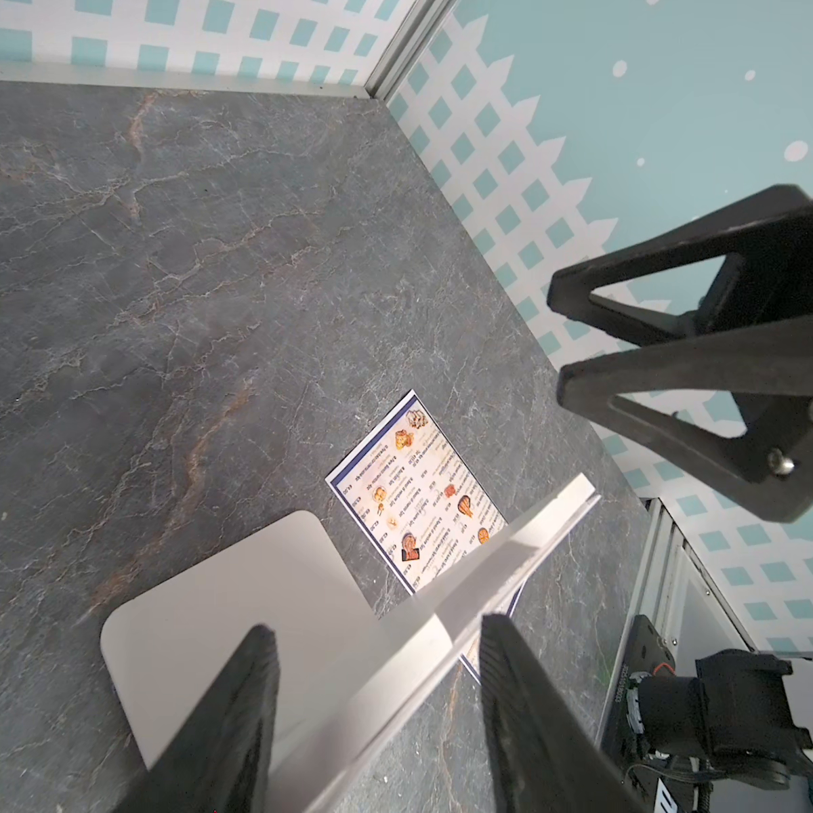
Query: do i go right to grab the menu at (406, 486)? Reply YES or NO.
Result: YES
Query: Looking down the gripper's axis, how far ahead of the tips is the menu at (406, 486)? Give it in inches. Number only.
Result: 10.6
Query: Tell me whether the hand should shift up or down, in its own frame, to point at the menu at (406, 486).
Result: down
